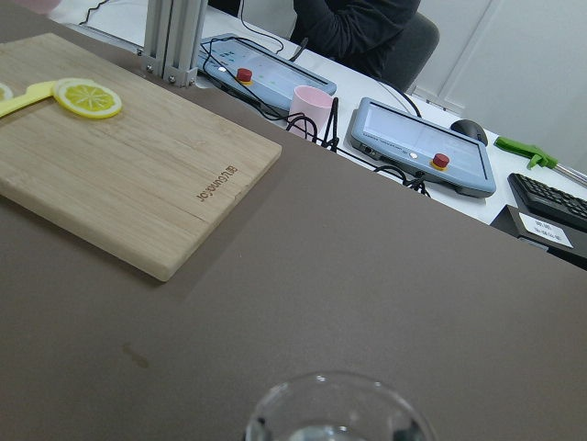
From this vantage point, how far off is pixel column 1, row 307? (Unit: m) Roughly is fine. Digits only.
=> 0.27
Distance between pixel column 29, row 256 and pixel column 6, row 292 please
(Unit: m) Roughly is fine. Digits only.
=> 0.03
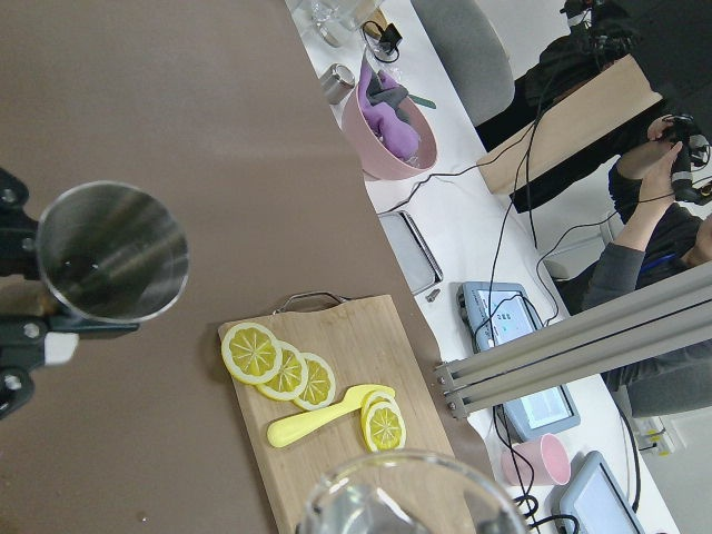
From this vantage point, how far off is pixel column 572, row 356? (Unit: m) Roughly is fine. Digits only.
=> 0.53
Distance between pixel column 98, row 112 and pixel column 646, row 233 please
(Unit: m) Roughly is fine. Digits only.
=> 1.09
